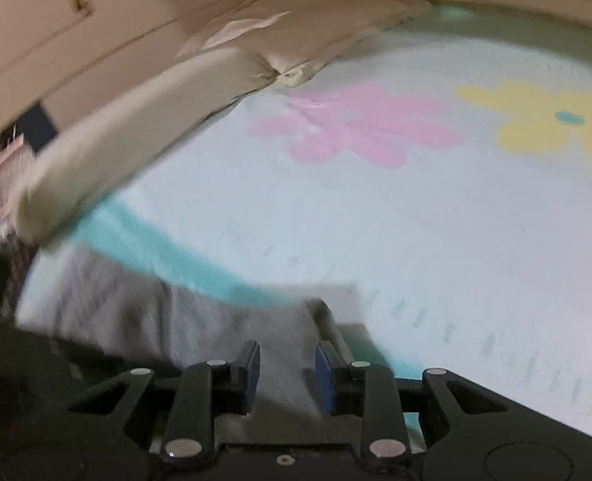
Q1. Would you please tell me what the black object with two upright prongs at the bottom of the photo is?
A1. It is the robot's gripper, with its two fingers pointing upward.

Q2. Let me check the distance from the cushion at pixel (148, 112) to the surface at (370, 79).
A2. 0.386 m

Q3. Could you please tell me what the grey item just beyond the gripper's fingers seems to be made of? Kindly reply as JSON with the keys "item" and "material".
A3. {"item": "grey item just beyond the gripper's fingers", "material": "fabric"}

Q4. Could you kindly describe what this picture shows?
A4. A black gripper is in front of a crumpled grey cloth on a pale surface, which looks like a bed, covered by a sheet with pink and yellow flowers and a turquoise band, with cream pillows or cushions along the far edge.

